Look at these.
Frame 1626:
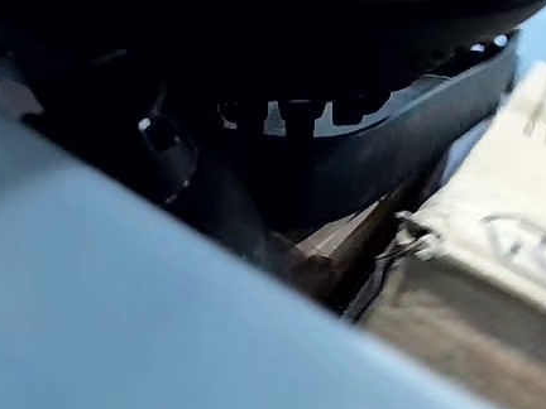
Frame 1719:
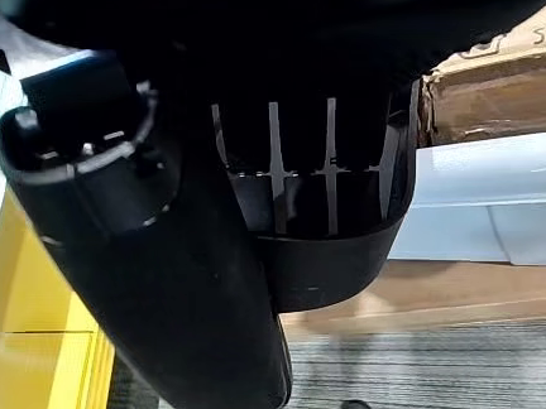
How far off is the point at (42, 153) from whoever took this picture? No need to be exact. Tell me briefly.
57 mm or so.
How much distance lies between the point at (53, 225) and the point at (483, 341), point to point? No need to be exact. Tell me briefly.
647 mm or so.
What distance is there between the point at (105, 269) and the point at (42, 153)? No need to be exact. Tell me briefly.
~21 mm
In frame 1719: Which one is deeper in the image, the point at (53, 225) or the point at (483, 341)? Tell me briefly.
The point at (483, 341), I'd say.
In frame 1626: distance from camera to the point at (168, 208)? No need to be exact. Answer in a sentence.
I'd estimate 74 mm.
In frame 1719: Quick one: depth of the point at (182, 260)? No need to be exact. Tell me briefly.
Roughly 67 mm.
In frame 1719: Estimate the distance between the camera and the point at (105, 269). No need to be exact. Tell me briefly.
Depth: 65 mm.
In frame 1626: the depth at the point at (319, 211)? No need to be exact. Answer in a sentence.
The point at (319, 211) sits about 86 mm away.
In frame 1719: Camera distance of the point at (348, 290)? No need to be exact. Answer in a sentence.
The depth is 101 mm.
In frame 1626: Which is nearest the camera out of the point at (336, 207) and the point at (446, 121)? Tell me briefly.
The point at (336, 207), it seems.
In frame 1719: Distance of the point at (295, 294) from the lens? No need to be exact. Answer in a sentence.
Its depth is about 97 mm.
